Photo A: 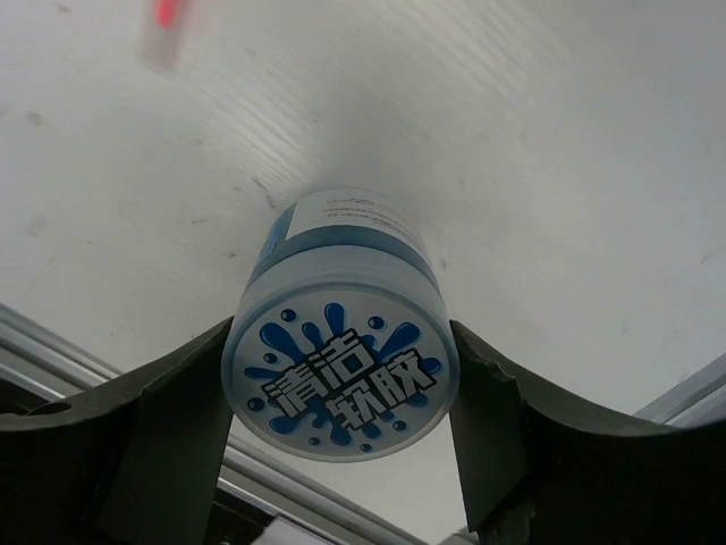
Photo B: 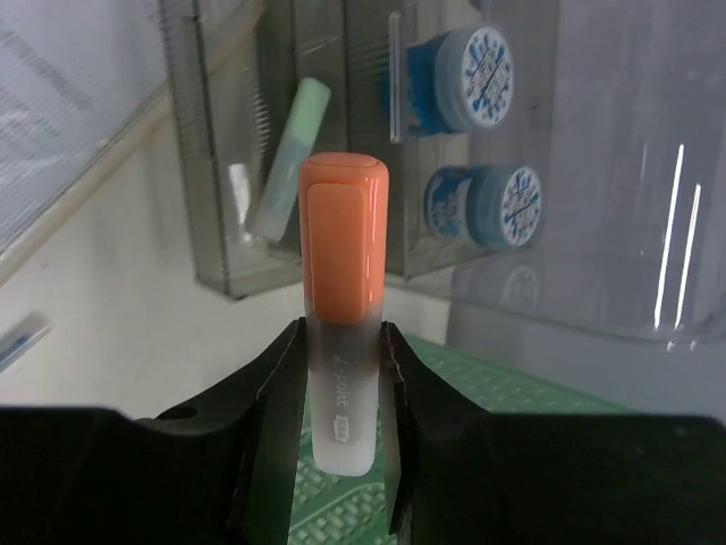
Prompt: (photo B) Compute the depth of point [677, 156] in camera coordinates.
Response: 40.3cm.

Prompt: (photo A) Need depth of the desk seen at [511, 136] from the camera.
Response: 18.3cm.

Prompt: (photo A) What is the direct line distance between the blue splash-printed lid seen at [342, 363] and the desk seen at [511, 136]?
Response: 12.4cm.

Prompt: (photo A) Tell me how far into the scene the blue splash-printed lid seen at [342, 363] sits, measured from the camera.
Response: 11.6cm.

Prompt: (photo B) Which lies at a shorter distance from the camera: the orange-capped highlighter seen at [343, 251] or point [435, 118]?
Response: The orange-capped highlighter seen at [343, 251].

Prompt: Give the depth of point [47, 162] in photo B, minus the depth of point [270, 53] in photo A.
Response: 9.8cm.

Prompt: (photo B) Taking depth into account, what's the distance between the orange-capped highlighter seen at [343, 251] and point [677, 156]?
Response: 42.3cm.

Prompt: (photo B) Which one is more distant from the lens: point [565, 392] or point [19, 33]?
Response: Point [565, 392].

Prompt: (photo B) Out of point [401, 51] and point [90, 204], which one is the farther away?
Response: Point [90, 204].

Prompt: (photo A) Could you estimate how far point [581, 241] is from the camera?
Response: 20.2cm.

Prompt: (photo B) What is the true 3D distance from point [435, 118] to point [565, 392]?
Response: 26.7cm.

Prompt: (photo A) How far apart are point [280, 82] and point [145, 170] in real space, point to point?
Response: 7.3cm.

